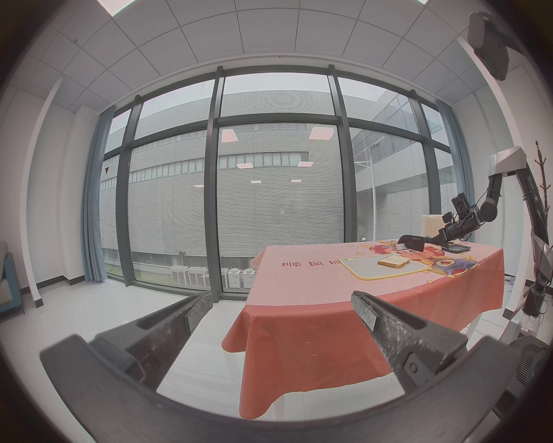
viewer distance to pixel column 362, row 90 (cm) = 150
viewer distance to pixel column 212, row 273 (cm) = 147
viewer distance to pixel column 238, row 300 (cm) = 153
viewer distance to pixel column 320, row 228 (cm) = 160
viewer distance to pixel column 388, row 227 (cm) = 156
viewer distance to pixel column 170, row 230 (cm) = 159
